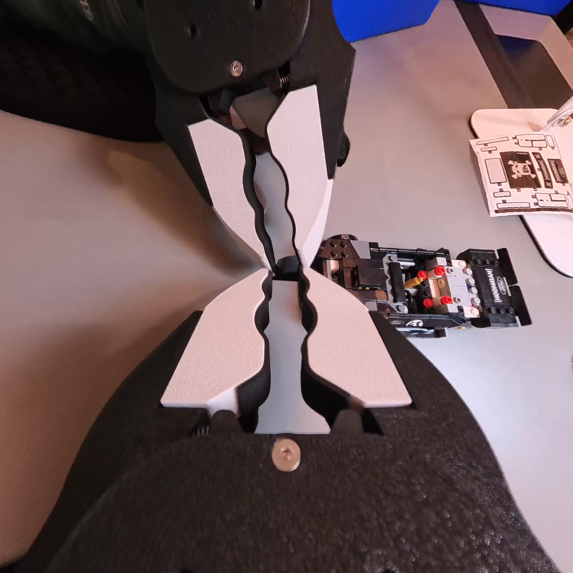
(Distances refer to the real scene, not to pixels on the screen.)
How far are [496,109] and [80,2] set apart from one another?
444 millimetres

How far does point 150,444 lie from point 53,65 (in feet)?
1.044

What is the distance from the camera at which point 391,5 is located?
0.292 meters

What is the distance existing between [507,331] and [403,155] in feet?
0.656

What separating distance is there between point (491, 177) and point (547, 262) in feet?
0.343

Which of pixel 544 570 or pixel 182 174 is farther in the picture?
pixel 182 174

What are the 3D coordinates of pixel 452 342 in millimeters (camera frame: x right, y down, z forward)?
(138, 47, 199)

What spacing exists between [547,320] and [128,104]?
418 mm

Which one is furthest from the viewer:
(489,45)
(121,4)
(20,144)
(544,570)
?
(489,45)

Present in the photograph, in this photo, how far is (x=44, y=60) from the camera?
205 mm

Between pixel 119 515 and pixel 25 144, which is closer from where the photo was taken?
pixel 119 515

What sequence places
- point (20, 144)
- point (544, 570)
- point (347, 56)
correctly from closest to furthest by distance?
point (544, 570) → point (347, 56) → point (20, 144)

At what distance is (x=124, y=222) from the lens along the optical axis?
0.628 feet

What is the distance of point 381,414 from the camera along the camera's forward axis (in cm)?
6.1

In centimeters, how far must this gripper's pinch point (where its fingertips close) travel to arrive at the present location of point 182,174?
14.7

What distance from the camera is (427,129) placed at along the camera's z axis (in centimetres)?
28.0

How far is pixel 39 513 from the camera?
5.15 inches

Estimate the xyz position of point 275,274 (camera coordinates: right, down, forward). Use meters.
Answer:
(-0.008, -0.008, 0.160)

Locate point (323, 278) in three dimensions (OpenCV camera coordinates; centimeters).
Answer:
(1.8, -0.4, 11.6)

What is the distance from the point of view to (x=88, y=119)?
0.669ft

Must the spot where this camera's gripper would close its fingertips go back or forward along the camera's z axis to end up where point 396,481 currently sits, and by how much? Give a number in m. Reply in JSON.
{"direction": "back", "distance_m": 0.099}

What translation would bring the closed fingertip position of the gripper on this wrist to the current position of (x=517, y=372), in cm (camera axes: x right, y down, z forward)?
(19.1, 7.9, 5.5)

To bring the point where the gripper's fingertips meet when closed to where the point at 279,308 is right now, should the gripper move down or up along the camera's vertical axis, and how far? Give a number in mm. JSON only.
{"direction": "down", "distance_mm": 25}

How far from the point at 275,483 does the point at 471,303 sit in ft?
0.668

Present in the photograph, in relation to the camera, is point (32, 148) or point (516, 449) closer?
point (516, 449)

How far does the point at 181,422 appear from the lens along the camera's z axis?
5.9cm

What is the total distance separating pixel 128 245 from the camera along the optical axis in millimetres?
186
